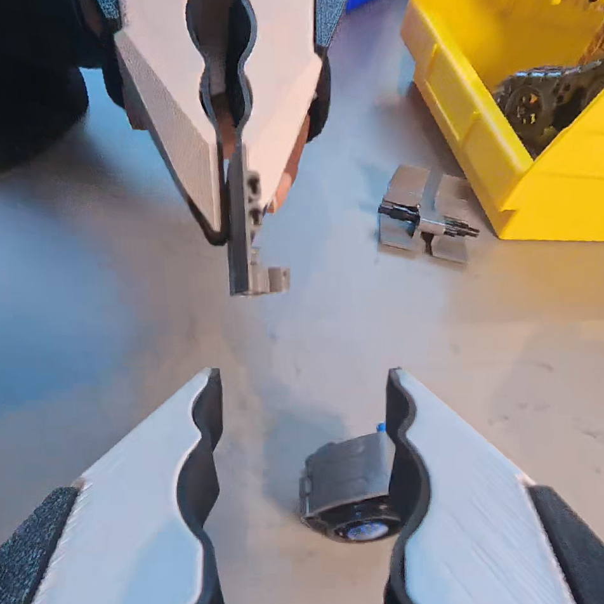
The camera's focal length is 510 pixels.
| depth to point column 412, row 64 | 48.8 cm |
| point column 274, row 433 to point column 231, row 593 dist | 7.1 cm |
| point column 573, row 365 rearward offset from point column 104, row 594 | 21.8 cm |
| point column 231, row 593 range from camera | 16.7 cm |
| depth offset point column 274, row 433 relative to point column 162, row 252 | -6.2 cm |
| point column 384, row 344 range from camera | 26.6 cm |
